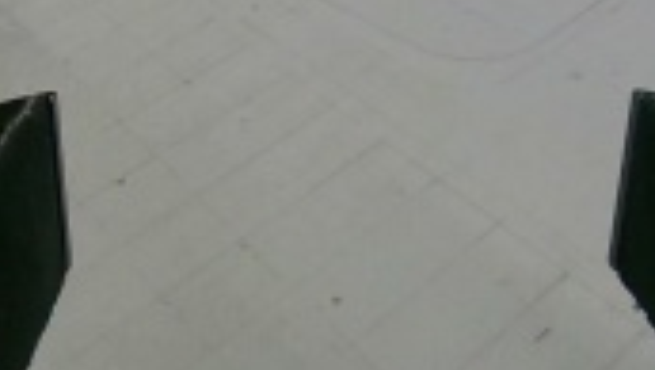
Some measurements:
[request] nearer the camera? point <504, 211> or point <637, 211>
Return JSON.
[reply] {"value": "point <637, 211>"}
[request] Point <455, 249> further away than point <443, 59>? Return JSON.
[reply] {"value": false}
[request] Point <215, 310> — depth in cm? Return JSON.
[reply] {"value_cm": 19.1}
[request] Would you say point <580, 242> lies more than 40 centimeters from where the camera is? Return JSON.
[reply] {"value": false}
